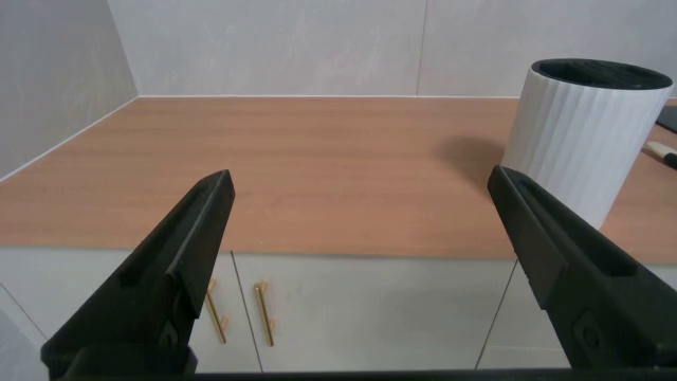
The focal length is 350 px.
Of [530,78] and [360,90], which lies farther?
[360,90]

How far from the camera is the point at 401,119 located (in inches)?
32.15

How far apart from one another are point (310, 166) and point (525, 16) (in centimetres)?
67.8

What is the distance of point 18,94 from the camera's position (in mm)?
627

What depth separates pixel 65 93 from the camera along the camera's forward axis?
72.3cm

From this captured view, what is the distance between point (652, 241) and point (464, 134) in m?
0.376

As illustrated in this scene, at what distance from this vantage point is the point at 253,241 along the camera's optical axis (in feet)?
1.519

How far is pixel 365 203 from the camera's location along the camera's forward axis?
53.5 centimetres

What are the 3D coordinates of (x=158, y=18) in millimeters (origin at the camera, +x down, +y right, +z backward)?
(-439, -450, -846)

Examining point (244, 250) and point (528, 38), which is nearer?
point (244, 250)

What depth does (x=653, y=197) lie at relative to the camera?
55.4cm

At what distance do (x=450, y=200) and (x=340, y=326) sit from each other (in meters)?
0.277

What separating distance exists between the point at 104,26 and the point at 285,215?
0.727 metres

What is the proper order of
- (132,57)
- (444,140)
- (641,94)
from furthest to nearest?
(132,57), (444,140), (641,94)

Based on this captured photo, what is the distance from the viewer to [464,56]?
35.19 inches

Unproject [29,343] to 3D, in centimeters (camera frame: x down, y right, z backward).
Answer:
(28.2, -58.4, -63.6)

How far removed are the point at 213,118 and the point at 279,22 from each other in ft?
0.952

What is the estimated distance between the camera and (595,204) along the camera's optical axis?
44.2cm

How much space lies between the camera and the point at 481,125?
0.784 m

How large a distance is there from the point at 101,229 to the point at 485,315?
601 millimetres

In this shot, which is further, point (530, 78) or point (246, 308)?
point (246, 308)

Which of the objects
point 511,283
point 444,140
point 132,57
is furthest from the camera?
point 132,57

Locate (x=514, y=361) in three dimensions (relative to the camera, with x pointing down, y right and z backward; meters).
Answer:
(0.313, 0.330, -0.635)
